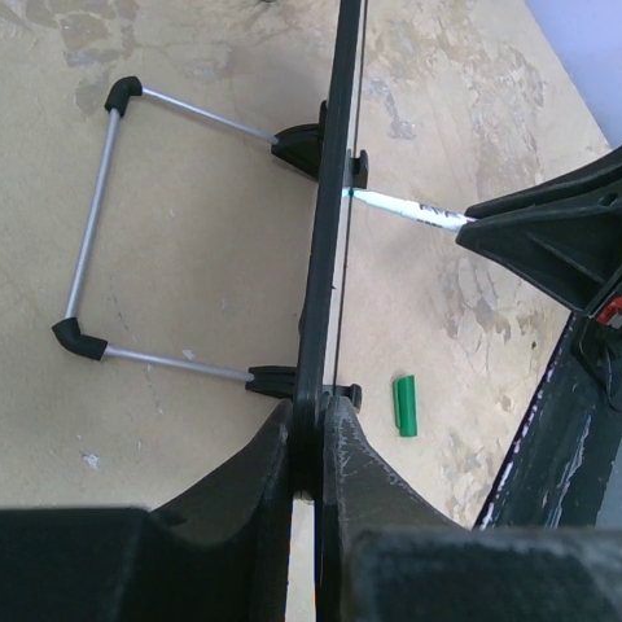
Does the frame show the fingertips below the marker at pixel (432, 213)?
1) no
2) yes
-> 2
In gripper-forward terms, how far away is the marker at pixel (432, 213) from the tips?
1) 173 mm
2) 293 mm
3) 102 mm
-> 1
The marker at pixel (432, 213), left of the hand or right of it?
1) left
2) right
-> 2
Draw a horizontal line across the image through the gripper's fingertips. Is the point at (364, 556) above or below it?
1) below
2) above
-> 1
